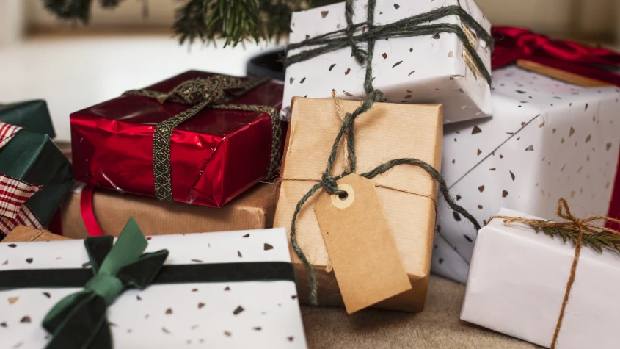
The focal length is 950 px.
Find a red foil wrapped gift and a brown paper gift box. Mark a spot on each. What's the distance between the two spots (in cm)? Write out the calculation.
Red foil wrapped gift: pixel (193, 144), depth: about 97.7 cm
Brown paper gift box: pixel (170, 214), depth: about 103.4 cm
Difference in the image plane: about 8.3 cm
Depth difference = 103.4 - 97.7 = 5.7 cm
Straight-line distance = sqrt(difference in the image plane^2 + depth difference^2) = sqrt(8.3^2 + 5.7^2) = 10.1 cm
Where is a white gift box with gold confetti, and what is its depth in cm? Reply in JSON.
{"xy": [398, 54], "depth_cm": 97.9}
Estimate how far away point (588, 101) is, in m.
1.054
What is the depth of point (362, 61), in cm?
99.6
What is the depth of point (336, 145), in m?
0.942
